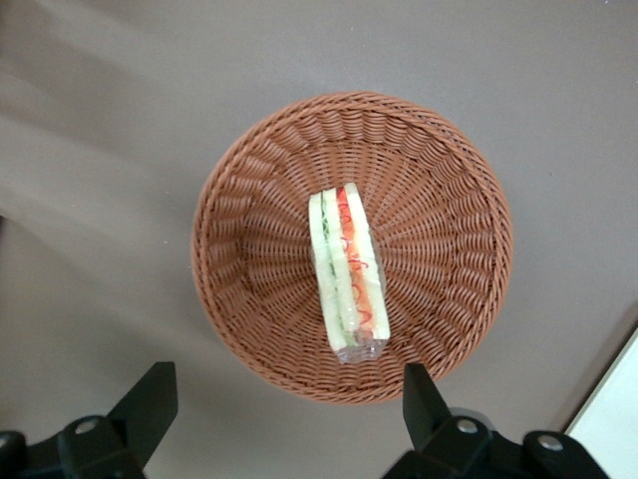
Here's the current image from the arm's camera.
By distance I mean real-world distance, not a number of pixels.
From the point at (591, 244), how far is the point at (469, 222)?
About 14.5 cm

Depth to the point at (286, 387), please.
About 38.4 cm

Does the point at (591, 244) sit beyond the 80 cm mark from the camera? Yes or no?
No

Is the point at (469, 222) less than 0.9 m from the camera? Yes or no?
Yes

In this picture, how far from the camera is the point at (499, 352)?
About 42.7 cm

